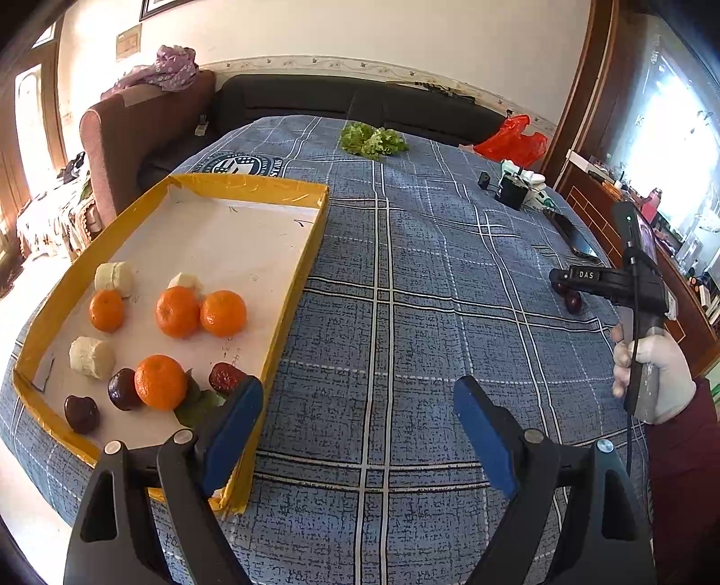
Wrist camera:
The point at (276,81) sits 44.6 inches from the camera.
In terms of distance to the camera, between the point at (448,488) and the point at (191,180) the larger belongs to the point at (191,180).
The picture puts the point at (378,105) at a depth of 47.7 inches.
The Euclidean distance from the point at (276,81) to the point at (378,105) measures 23.6 inches.
